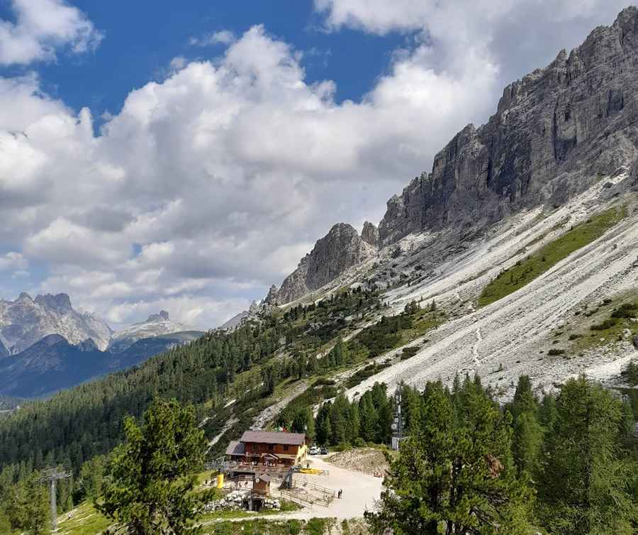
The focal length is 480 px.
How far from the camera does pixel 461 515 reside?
818 inches

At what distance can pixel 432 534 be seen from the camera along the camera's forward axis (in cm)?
2150

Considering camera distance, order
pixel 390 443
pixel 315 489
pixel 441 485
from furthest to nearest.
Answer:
1. pixel 390 443
2. pixel 315 489
3. pixel 441 485

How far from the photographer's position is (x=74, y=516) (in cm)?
7019

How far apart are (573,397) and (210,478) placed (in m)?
45.2

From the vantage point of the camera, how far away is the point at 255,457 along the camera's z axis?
6209 cm

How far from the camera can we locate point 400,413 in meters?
75.8

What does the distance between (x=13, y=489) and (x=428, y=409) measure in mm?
74965

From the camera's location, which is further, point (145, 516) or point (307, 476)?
point (307, 476)

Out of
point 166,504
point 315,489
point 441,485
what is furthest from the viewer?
point 315,489

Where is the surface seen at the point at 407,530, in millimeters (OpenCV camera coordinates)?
(4108, 12127, 21984)

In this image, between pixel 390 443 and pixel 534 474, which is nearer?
pixel 534 474

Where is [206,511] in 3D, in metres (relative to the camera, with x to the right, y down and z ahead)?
(-10.24, 22.20, 43.41)

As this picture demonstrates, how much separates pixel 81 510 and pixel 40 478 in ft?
35.3

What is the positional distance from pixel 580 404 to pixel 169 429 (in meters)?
22.8

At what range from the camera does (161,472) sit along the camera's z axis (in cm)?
2630

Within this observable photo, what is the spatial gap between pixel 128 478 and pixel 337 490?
29.1 metres

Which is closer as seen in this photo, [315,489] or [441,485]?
[441,485]

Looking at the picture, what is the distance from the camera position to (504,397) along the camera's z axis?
76.0 meters

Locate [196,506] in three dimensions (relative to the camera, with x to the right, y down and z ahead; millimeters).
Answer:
(-7119, 13928, 27719)

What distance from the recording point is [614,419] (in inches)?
1062

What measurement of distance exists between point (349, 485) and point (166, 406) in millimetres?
31464

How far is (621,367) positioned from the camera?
232 feet
